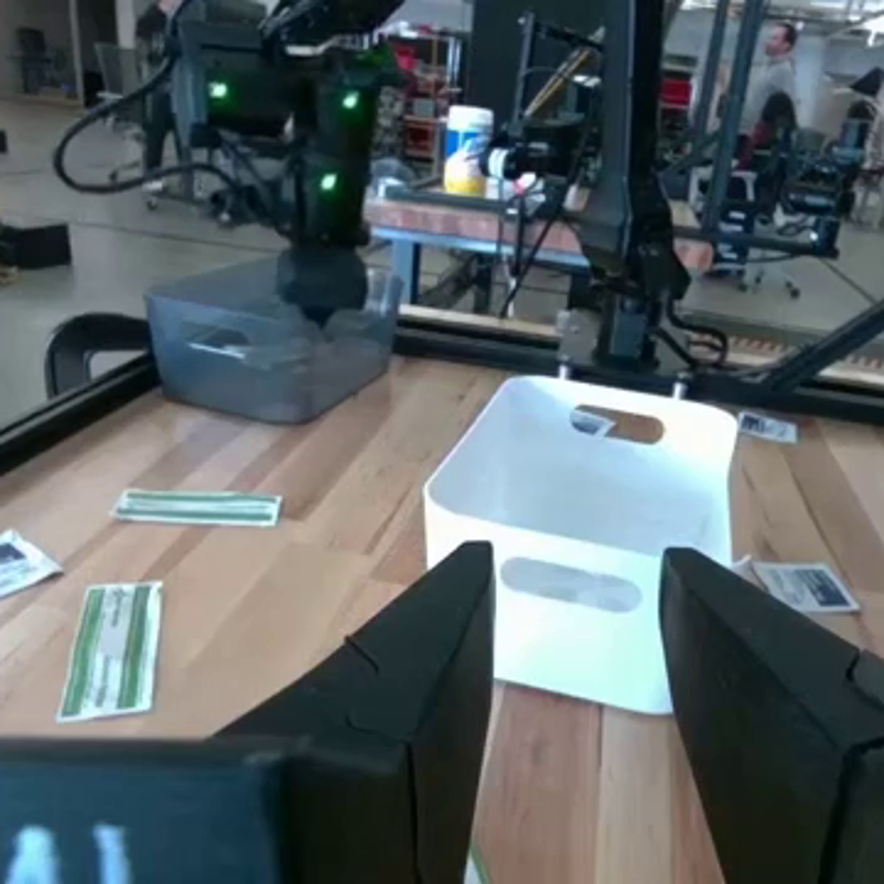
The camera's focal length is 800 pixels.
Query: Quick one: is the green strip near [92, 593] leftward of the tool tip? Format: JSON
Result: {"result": true}
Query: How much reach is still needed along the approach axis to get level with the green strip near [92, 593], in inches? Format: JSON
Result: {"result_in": 9.4}
